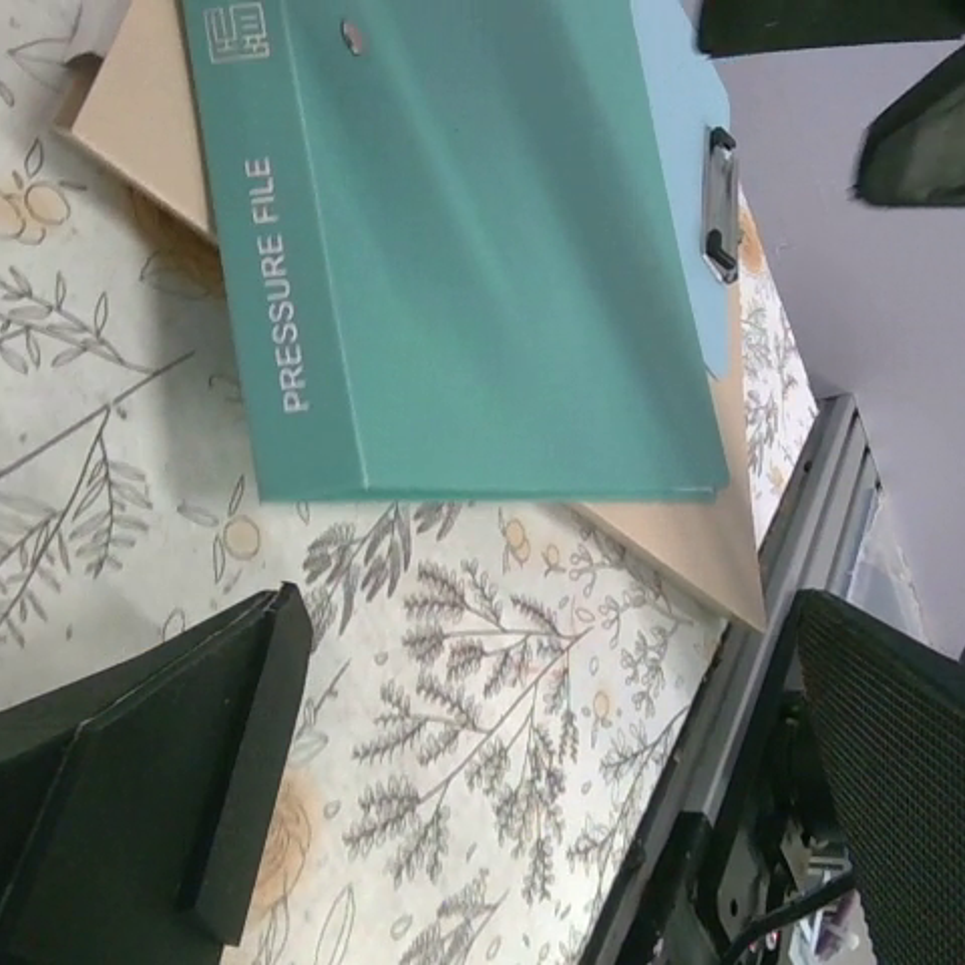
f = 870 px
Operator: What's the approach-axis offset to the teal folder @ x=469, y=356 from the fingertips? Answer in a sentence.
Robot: Only counting the approach direction, the teal folder @ x=469, y=356 is forward of the fingertip plane by 0.088 meters.
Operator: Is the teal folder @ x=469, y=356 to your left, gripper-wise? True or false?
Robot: True
